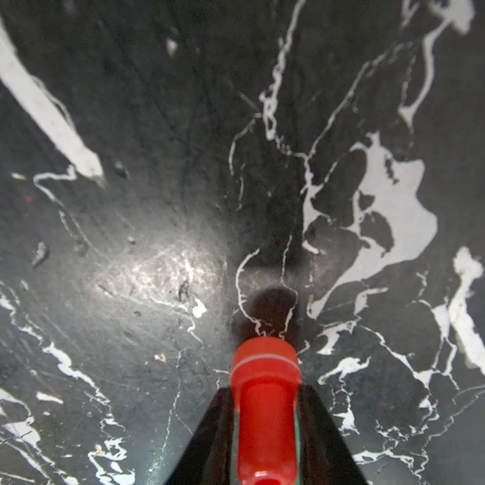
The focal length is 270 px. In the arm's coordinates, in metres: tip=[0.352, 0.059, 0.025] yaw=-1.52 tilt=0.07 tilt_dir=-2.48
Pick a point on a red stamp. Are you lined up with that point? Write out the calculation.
Red stamp: pixel (265, 365)
Where the gripper would land: (269, 400)
Offset right in the picture ~ -0.001 m
Offset up in the picture ~ 0.014 m
Picture right, in the arm's axes = (cos(yaw), sin(yaw)) = (cos(-1.52), sin(-1.52)) = (0.051, -0.999)
Picture up, in the arm's axes = (-sin(yaw), cos(yaw)) = (0.999, 0.051)
Move = offset right * picture right + offset up * picture up = -0.001 * (0.051, -0.999) + 0.014 * (0.999, 0.051) = (0.014, 0.002) m
New position = tip + move = (0.352, 0.059) + (0.014, 0.002) = (0.366, 0.061) m
Length of the move = sqrt(0.014**2 + 0.002**2) = 0.014 m
Lined up (within 0.02 m)? 0.014 < 0.02, so yes
